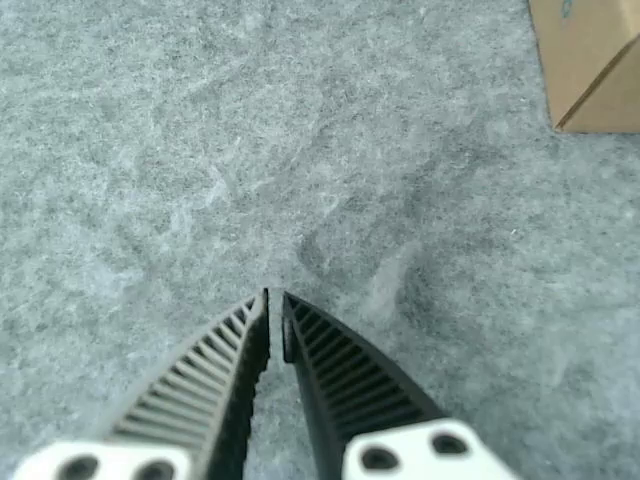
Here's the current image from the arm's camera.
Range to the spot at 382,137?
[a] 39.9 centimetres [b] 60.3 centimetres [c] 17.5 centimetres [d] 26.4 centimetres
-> [c]
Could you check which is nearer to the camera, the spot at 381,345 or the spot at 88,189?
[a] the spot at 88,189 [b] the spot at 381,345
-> [b]
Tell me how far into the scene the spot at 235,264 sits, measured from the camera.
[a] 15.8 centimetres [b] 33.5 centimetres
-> [a]
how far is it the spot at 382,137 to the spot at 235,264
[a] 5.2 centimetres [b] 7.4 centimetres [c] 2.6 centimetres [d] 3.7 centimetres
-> [b]
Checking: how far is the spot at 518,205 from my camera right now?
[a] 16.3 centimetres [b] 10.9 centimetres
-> [a]
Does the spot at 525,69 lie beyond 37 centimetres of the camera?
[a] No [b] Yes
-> [a]
